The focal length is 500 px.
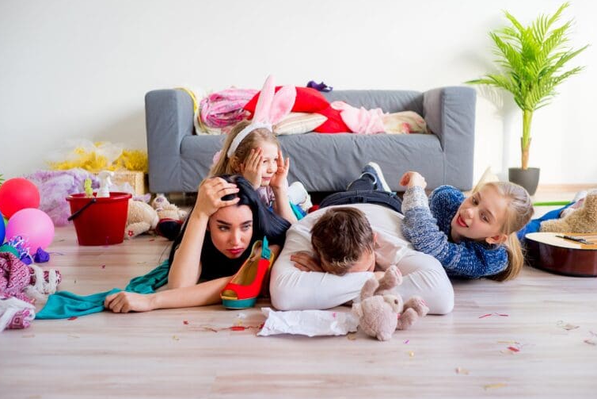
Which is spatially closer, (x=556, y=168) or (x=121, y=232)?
(x=121, y=232)

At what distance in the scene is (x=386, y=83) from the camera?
3.94 metres

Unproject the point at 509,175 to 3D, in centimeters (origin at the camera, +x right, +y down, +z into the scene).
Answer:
(163, -18, 385)

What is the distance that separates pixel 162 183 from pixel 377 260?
1978 millimetres

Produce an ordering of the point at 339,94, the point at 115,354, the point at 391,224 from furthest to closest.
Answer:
the point at 339,94
the point at 391,224
the point at 115,354

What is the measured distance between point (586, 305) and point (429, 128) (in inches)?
84.9

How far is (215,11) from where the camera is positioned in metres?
3.79

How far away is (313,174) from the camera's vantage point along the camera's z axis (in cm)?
313

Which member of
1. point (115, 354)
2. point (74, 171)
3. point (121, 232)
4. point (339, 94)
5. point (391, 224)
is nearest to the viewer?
point (115, 354)

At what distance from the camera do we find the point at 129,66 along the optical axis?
3.83m

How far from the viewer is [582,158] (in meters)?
4.03

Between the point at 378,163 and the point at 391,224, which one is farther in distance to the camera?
the point at 378,163

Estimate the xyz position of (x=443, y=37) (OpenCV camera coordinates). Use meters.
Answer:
(1.13, -1.26, 3.89)

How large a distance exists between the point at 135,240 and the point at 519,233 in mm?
1619

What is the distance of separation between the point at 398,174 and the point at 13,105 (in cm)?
297

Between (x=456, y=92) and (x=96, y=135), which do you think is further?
(x=96, y=135)

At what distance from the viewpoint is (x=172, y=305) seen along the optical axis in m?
1.34

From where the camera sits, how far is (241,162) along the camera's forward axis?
171cm

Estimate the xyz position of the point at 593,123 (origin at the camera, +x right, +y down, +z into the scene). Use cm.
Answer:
(237, -61, 401)

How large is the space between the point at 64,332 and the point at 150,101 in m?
2.11

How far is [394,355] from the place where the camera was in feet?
3.39

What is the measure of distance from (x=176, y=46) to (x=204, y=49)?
0.22 m

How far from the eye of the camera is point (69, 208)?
265cm
